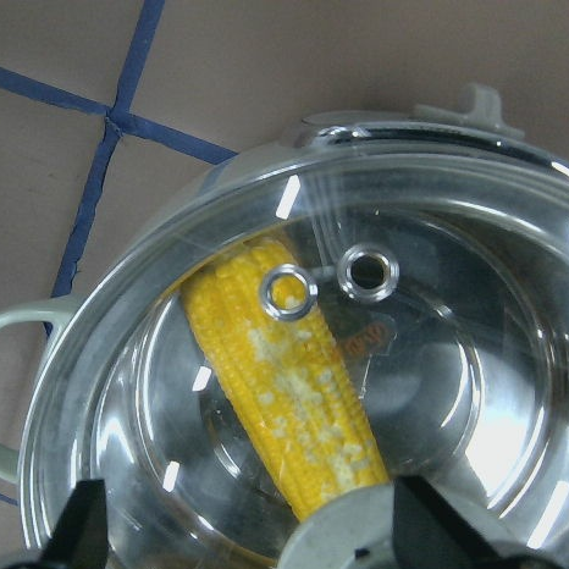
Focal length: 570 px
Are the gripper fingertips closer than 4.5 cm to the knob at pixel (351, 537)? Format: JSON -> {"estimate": true}
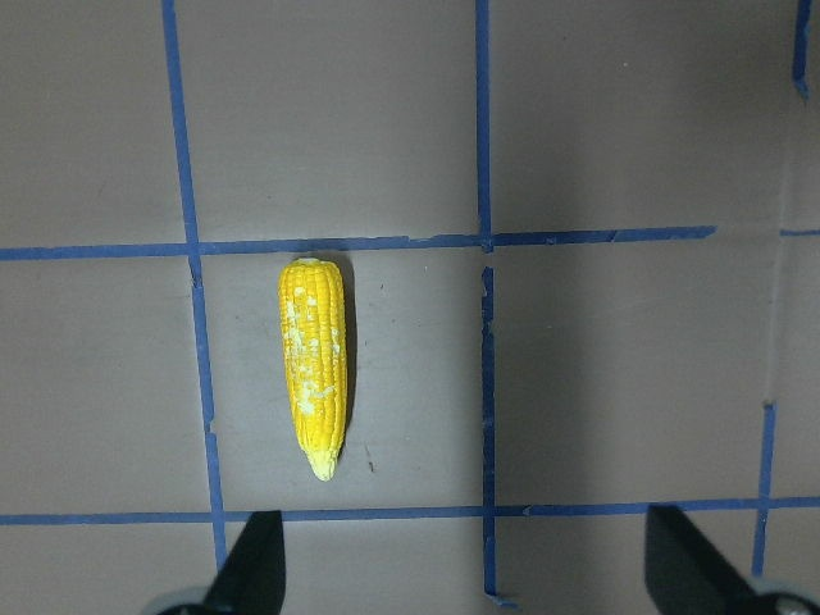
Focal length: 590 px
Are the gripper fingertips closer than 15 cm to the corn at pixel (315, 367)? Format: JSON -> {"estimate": false}
